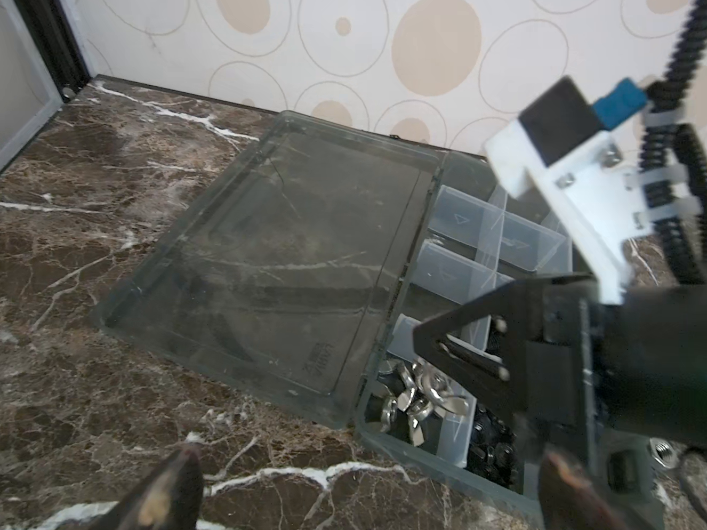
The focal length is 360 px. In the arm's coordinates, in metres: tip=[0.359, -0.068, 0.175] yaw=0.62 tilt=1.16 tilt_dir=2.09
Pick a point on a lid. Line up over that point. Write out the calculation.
Lid: at (260, 294)
Going straight down, the gripper lands at: (312, 527)
Gap right in the image ≈ -0.059 m
Gap up in the image ≈ 0.154 m
Image right, in the arm's axes = (cos(yaw), sin(yaw)) = (cos(0.62), sin(0.62)) = (0.814, 0.581)
Image up, in the arm's axes = (-sin(yaw), cos(yaw)) = (-0.581, 0.814)
Move = gap right × image right + gap up × image up = -0.059 × (0.814, 0.581) + 0.154 × (-0.581, 0.814) = (-0.137, 0.091) m
New position = tip + move = (0.359, -0.068) + (-0.137, 0.091) = (0.222, 0.023) m
Length of the move = √((-0.137)² + 0.091²) = 0.164 m
Lined up to begin with (within 0.02 m)? 0.164 ≥ 0.02, so no
